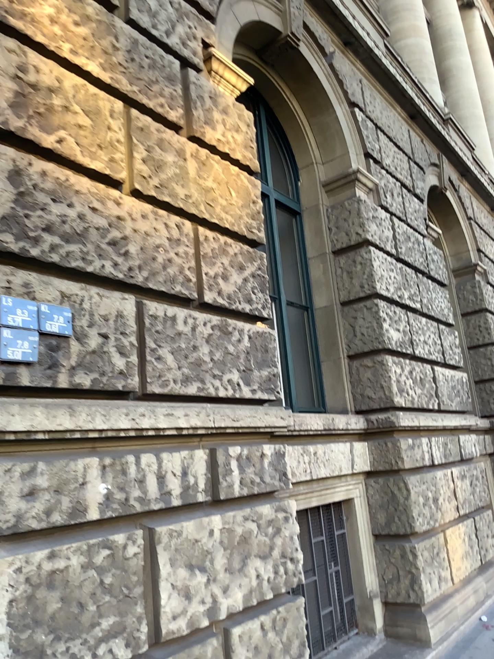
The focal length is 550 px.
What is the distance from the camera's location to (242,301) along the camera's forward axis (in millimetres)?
3229

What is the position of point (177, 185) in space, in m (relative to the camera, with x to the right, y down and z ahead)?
(-0.37, -0.75, 2.98)

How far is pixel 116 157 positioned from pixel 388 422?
324 cm

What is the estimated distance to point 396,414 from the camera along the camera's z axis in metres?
4.83

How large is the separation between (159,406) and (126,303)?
1.61 feet

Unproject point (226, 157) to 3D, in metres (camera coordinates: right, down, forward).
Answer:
(-0.12, -1.03, 3.41)

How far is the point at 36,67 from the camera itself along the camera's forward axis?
7.77 feet

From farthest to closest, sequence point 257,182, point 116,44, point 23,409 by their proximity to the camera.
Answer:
point 257,182 > point 116,44 > point 23,409

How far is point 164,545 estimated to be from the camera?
2.34m

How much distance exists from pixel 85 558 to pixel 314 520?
2.57 m

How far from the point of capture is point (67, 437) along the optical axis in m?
2.15

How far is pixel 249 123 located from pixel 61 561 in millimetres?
2891

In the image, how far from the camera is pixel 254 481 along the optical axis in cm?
293

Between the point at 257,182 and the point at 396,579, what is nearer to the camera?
the point at 257,182

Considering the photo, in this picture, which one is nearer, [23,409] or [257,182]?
[23,409]

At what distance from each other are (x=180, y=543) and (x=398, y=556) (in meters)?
2.70

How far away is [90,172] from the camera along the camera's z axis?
8.16 ft

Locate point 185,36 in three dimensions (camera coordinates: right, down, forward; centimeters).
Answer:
(-37, -177, 337)

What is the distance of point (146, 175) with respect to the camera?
110 inches

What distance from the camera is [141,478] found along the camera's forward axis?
2324 mm

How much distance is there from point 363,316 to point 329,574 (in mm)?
2160

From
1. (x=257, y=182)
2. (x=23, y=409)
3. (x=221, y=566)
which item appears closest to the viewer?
(x=23, y=409)

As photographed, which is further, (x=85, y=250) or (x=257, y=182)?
(x=257, y=182)
